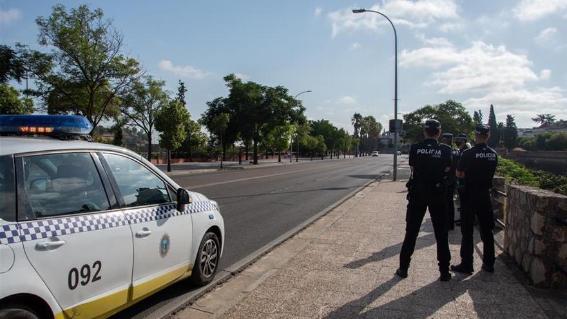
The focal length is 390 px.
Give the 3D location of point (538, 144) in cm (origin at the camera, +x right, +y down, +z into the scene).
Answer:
(5304, -321, 7994)

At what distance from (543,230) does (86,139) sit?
4885mm

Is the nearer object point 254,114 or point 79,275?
point 79,275

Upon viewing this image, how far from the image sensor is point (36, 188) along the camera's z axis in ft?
8.93

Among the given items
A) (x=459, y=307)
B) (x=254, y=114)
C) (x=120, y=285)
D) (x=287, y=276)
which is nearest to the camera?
(x=120, y=285)

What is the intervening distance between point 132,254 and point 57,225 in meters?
0.75

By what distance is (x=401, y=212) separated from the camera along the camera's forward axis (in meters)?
9.97

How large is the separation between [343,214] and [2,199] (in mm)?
8115

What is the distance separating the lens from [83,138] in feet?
11.7

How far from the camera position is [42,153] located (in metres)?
2.82

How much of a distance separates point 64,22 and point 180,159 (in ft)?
85.6

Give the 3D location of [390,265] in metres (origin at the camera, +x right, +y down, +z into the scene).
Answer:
(1.48, 1.46, 5.31)

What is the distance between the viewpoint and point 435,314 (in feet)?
12.2

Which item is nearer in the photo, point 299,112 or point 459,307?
point 459,307

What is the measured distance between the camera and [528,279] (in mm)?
4590

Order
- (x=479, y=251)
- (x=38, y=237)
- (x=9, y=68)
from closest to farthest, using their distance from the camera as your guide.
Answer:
(x=38, y=237), (x=479, y=251), (x=9, y=68)

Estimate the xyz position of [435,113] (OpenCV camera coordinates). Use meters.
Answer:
(12.13, -3.66, 30.78)

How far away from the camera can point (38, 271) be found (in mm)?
2463

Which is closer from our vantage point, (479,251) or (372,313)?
(372,313)

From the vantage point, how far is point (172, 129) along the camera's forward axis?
29.3 metres

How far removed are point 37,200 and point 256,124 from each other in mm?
42398

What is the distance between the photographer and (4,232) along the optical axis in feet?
7.65

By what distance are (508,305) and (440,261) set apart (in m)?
0.88
